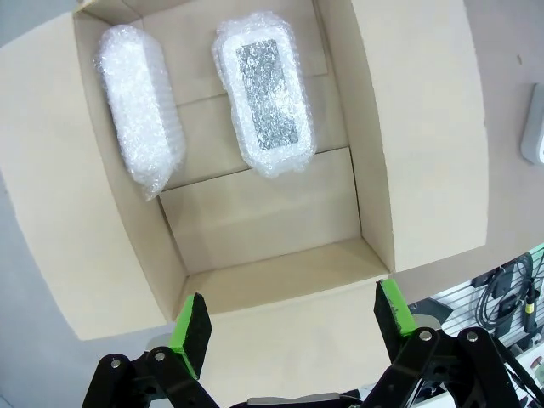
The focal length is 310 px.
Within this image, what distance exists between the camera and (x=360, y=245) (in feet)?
1.261

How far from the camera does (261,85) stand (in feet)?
0.947

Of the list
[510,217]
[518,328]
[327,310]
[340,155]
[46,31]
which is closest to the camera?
[46,31]

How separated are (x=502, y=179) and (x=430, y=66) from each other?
0.291m

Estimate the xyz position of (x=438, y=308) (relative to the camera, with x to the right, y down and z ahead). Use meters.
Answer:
(0.397, 0.241, 0.626)

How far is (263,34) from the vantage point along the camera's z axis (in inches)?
10.66

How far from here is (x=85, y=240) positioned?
0.881ft

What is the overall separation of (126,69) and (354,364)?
398mm

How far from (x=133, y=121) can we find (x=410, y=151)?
0.869 feet

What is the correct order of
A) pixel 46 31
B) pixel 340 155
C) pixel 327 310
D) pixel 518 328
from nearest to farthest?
pixel 46 31 → pixel 327 310 → pixel 340 155 → pixel 518 328

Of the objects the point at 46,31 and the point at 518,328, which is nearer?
the point at 46,31

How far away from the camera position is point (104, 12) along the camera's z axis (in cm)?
24.8

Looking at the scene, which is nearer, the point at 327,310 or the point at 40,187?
the point at 40,187

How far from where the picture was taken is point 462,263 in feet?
1.442

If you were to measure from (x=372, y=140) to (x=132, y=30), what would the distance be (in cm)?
26.3

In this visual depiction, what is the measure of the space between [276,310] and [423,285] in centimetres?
27.2

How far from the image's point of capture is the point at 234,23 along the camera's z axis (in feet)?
0.893

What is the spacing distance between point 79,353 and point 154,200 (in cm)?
41.0

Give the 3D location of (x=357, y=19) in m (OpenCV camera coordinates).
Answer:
(0.075, -0.163, 0.224)

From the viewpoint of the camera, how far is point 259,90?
291mm

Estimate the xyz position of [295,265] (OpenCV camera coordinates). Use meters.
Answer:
(0.031, 0.073, 0.378)

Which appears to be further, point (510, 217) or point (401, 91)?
point (510, 217)

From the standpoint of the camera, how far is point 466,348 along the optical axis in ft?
0.260
